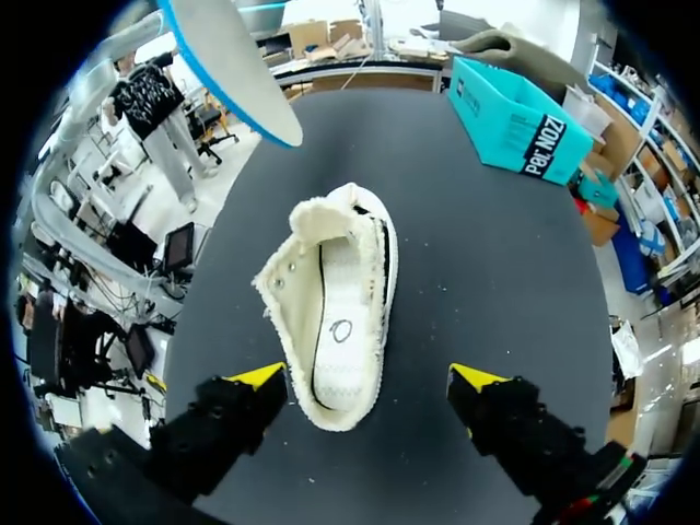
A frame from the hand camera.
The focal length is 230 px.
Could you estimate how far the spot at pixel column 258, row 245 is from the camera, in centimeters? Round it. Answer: about 30 centimeters
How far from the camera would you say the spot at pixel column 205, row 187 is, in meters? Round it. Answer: about 1.58 meters
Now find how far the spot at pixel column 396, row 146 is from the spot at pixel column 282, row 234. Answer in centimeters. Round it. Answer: about 26 centimeters
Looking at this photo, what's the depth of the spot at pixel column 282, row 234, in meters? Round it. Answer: about 0.30 meters
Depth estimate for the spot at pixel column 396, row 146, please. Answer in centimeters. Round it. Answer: about 37 centimeters
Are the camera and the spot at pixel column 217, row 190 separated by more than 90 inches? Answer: nope
